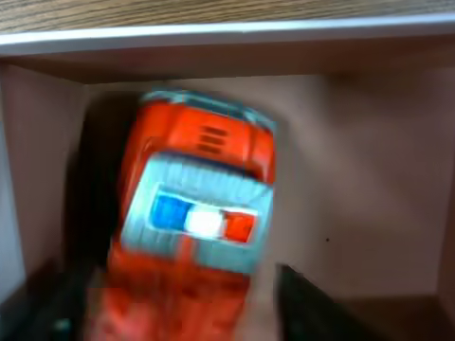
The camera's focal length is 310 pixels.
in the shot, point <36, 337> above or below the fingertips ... below
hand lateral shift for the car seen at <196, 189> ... 5 millimetres right
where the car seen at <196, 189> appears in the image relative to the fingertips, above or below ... above
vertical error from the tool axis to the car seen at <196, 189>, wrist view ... 27 millimetres up
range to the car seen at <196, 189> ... 92 millimetres
